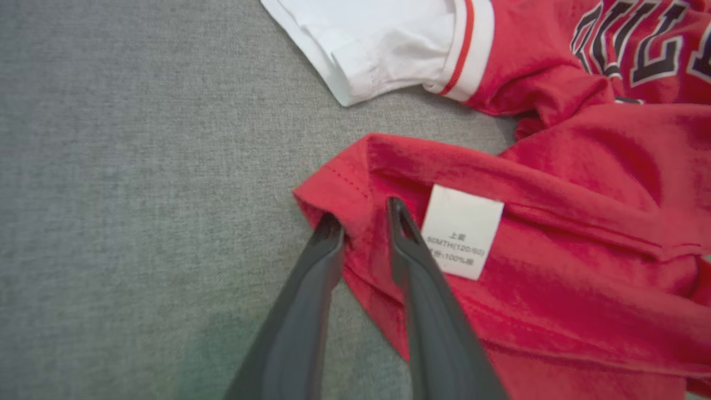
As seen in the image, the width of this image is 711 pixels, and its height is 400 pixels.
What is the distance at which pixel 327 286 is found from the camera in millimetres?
69

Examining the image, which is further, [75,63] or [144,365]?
[75,63]

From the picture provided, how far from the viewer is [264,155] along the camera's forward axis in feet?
0.351

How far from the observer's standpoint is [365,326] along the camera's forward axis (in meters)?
0.097

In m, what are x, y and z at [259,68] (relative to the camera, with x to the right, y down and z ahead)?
(-0.044, -0.055, 0.121)

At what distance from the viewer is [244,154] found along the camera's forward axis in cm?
10.5

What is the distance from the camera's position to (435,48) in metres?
0.118

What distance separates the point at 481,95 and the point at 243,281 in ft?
0.419

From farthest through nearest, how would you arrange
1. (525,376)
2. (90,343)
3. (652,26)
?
(652,26), (525,376), (90,343)

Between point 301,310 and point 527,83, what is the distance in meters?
0.135

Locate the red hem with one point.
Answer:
(356, 184)

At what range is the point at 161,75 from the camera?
10.8cm

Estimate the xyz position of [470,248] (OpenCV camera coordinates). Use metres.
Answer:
(0.043, 0.022, 0.101)

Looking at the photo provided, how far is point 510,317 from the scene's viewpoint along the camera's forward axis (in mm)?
102

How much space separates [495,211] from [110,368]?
5.31 inches

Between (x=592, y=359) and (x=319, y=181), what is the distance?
11.9 cm

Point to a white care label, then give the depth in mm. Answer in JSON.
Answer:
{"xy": [460, 230], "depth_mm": 101}

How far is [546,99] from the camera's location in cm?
11.8

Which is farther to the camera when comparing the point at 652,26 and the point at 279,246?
the point at 652,26
